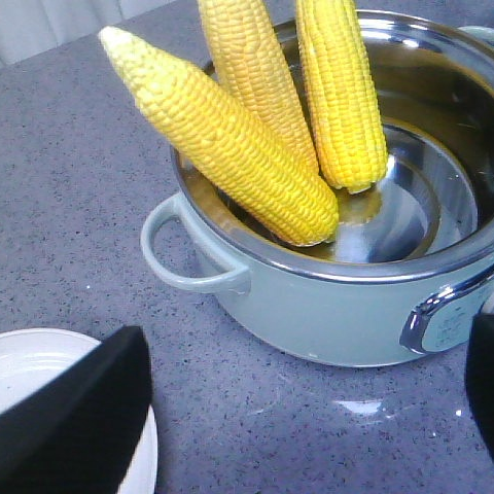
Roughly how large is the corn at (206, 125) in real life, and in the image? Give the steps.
Physical size ~ 18.0 cm
Endpoints: (100, 35), (333, 233)
Size in the image = sqrt((333 - 100)**2 + (233 - 35)**2) = 306 px
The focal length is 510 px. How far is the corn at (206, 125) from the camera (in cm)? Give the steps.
Distance = focal length * physical size / size in the image = 510 * 18.0 / 306 = 30.0 cm
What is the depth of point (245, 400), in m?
0.360
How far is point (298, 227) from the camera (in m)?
0.331
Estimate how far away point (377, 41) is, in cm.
39.0
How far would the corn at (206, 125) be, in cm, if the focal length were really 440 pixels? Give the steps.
Distance = focal length * physical size / size in the image = 440 * 18.0 / 306 = 25.9 cm
